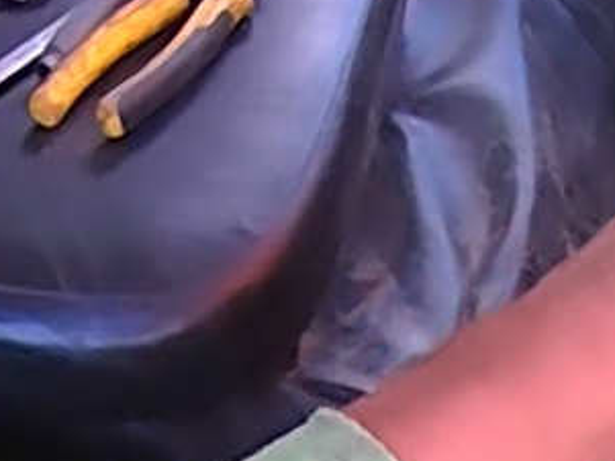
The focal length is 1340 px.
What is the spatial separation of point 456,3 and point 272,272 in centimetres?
29.0

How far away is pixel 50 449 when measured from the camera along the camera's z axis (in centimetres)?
50.5

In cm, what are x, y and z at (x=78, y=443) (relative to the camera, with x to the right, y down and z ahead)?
(-8.7, 8.1, 50.6)

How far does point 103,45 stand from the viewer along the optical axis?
560 millimetres

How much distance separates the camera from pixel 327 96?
0.548m

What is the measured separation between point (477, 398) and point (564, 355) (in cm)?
2.4

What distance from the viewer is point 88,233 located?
0.496 m

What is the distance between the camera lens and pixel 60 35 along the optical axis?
574 millimetres

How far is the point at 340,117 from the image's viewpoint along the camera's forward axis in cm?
54.7

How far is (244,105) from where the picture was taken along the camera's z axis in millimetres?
550

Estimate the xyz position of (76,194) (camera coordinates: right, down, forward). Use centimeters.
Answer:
(-8.9, -1.4, 51.1)

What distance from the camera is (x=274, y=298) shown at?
510 mm

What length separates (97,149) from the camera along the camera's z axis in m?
0.531

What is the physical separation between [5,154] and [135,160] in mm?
53

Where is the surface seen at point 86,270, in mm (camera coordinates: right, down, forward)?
(-80, 15, 485)

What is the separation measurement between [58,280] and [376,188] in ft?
0.661
